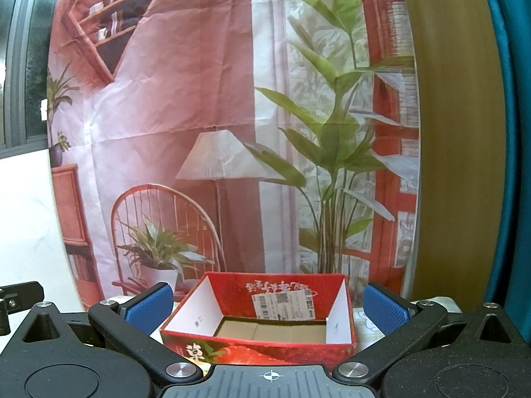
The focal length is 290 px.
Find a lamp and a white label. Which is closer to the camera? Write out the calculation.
Lamp: pixel (217, 156), depth ≈ 70.9 cm
White label: pixel (293, 304), depth ≈ 61.4 cm
Depths: 61.4 < 70.9
Answer: white label
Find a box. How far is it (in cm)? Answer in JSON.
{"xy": [234, 317], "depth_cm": 65.2}
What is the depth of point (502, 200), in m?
0.589
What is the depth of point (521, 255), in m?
0.380
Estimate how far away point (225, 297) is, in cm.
64.3
